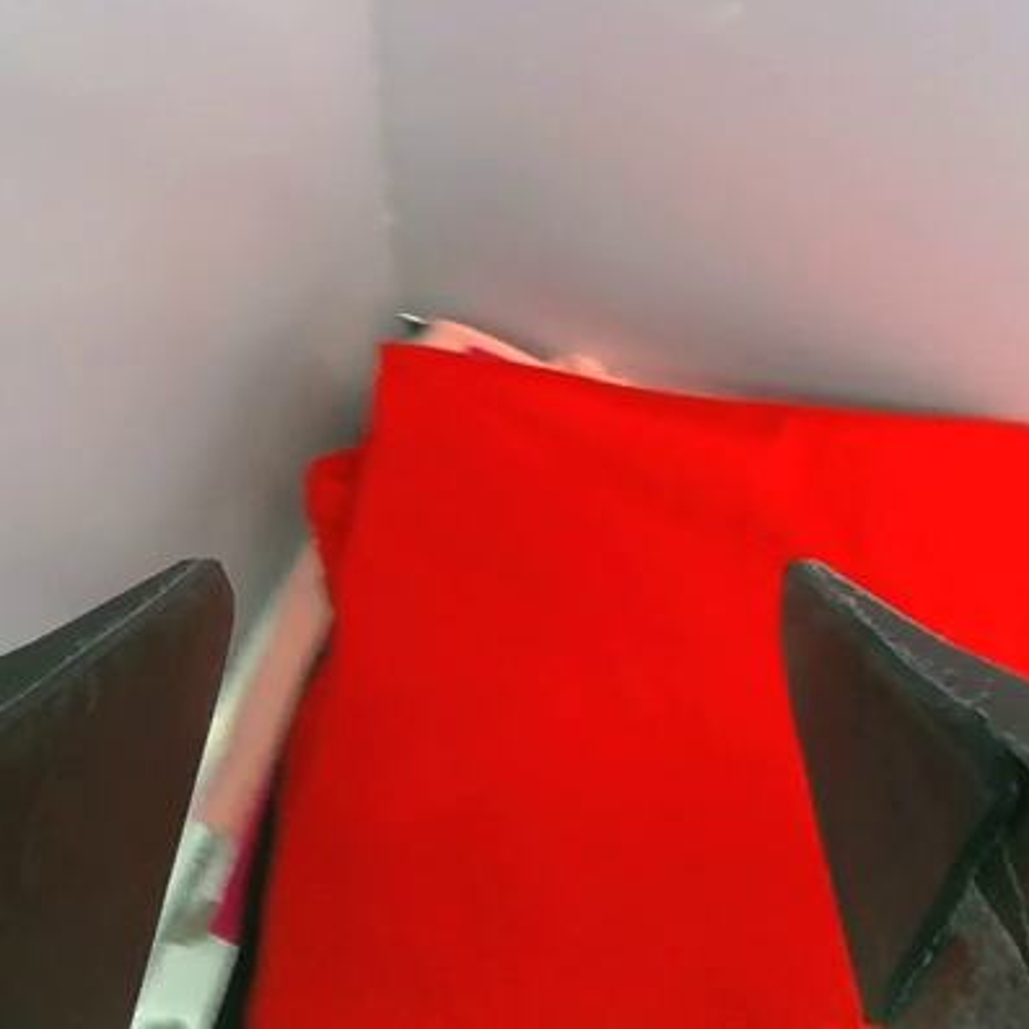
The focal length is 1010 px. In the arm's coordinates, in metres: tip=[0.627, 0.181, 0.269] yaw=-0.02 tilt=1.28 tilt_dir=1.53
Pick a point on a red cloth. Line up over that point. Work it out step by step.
Red cloth: pixel (548, 822)
Going straight down, the gripper lands at: (474, 735)
Error right in the image ≈ 0.021 m
Error up in the image ≈ -0.024 m
Image right, in the arm's axes = (cos(yaw), sin(yaw)) = (cos(-0.02), sin(-0.02)) = (1.000, -0.020)
Image up, in the arm's axes = (-sin(yaw), cos(yaw)) = (0.020, 1.000)
Move = error right · image right + error up · image up = 0.021 · (1.000, -0.020) + (-0.024) · (0.020, 1.000) = (0.021, -0.024) m
New position = tip + move = (0.627, 0.181) + (0.021, -0.024) = (0.648, 0.157) m
Distance to move = √(0.021² + (-0.024)²) = 0.032 m
Lined up before moving (within 0.02 m)? 0.032 ≥ 0.02, so no
